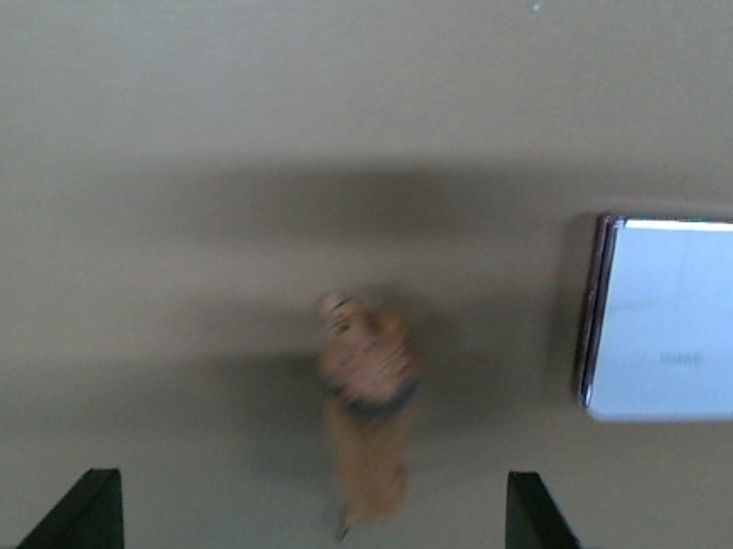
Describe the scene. A small, blurry brown figurine with a dark band around it is on a plain greyish surface. To its right is a shiny, pale device that runs out of the frame. Dark gripper tips show at the bottom, and soft shadows fall across the surface.
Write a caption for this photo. A brown figurine and a shiny phone on a plain surface, seen from a gripper camera.
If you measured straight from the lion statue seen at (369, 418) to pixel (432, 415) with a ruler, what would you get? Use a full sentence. Measured point to point, the lion statue seen at (369, 418) and pixel (432, 415) are 7.2 cm apart.
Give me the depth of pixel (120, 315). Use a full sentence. The range from the camera to pixel (120, 315) is 27.5 cm.
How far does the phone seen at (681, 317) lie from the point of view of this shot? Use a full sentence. The camera is separated from the phone seen at (681, 317) by 26.7 cm.
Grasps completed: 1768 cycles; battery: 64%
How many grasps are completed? 1768 cycles
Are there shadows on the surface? Yes, soft dark shadows fall across it.
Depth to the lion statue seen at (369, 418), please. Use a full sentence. The camera sees the lion statue seen at (369, 418) at a depth of 23.3 cm.
